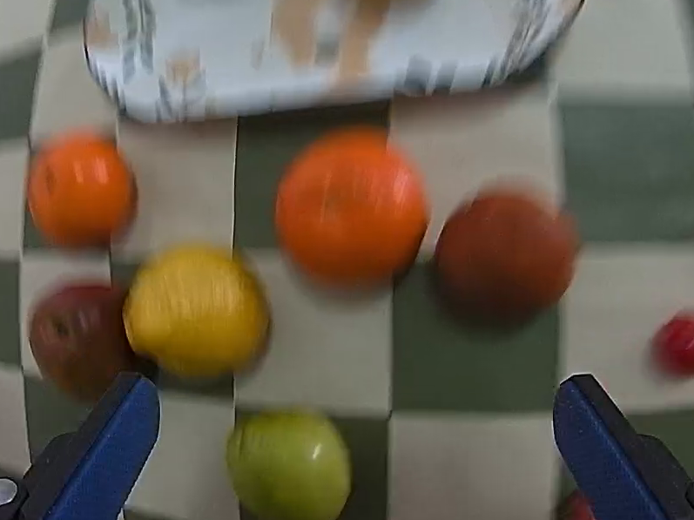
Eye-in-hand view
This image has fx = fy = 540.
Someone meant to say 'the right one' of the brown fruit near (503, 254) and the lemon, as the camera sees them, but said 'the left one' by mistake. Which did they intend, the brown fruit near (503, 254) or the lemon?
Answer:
the brown fruit
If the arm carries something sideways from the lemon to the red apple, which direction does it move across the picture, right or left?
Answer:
left
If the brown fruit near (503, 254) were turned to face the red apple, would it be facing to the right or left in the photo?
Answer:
left
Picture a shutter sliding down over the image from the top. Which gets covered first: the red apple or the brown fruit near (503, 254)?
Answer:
the brown fruit
